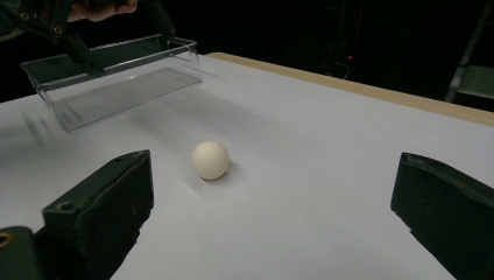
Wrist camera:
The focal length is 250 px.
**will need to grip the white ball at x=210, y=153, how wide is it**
Somewhere near 3.6 centimeters.

